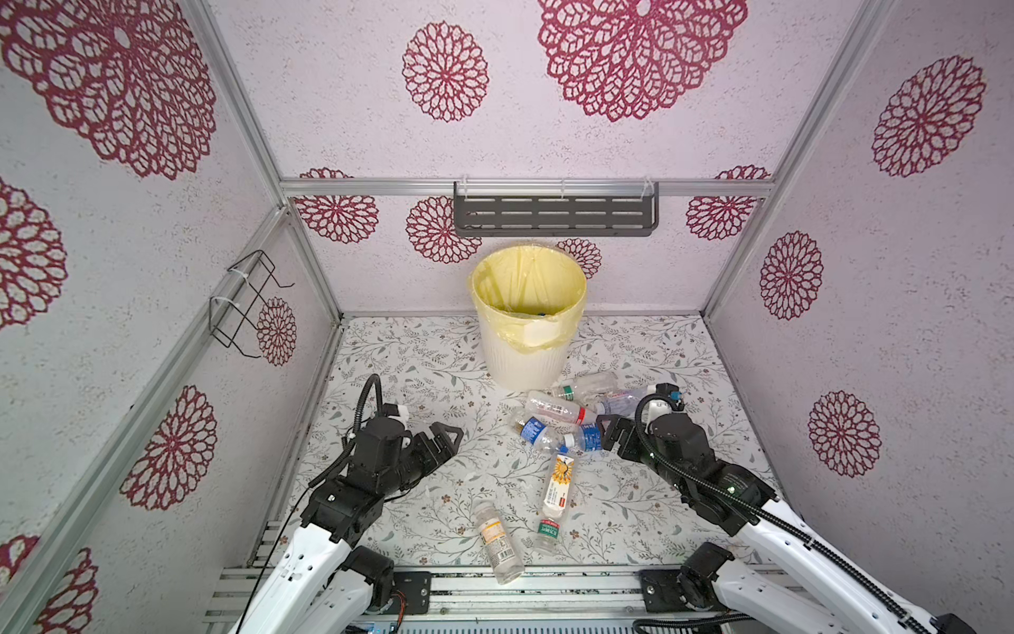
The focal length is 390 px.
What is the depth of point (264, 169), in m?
0.89
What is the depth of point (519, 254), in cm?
99.0
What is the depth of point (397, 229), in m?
1.06
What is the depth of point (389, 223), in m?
1.04
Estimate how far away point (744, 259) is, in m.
1.09
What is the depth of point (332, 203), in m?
0.99
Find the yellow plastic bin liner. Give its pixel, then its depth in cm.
(530, 297), 107.9 cm
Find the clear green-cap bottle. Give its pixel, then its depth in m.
(599, 382), 1.075 m
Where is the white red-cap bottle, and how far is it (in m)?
(558, 406), 0.960 m
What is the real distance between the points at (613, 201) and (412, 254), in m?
0.56
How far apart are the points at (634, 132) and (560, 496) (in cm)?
80.4
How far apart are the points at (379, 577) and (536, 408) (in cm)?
48.1
